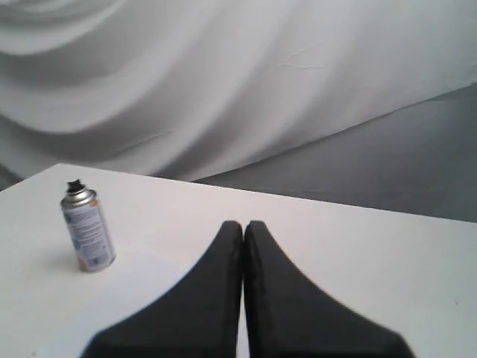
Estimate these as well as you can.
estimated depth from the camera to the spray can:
62 centimetres
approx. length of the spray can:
16 centimetres
